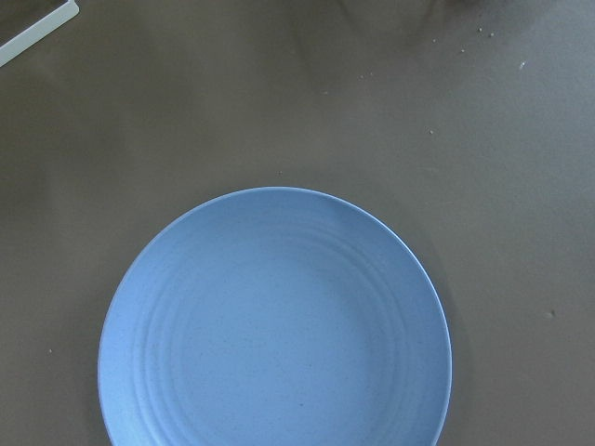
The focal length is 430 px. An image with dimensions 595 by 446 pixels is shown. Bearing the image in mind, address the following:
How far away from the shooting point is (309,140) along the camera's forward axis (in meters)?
0.33

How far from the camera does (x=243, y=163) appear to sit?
1.070 ft

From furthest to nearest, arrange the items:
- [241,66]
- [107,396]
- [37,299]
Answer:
[241,66] → [37,299] → [107,396]

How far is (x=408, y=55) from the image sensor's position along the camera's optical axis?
13.69 inches

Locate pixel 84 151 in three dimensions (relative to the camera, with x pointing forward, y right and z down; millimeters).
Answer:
(321, -159, -55)

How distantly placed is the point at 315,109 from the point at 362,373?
0.654 feet

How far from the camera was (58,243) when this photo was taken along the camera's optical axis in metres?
0.31

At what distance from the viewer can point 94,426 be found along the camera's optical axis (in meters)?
0.29

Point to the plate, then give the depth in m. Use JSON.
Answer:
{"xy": [274, 324], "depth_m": 0.305}

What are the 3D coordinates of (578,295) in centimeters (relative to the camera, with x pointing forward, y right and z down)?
(32.1, 20.9, 5.3)

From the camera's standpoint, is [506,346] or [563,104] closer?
[506,346]

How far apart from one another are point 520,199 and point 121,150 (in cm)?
30.4

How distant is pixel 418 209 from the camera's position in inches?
12.88

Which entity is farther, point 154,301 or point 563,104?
point 563,104

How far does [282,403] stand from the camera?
0.29 m

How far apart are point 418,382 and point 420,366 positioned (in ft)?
0.04

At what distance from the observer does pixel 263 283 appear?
30.9 centimetres

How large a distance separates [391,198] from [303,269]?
0.09m
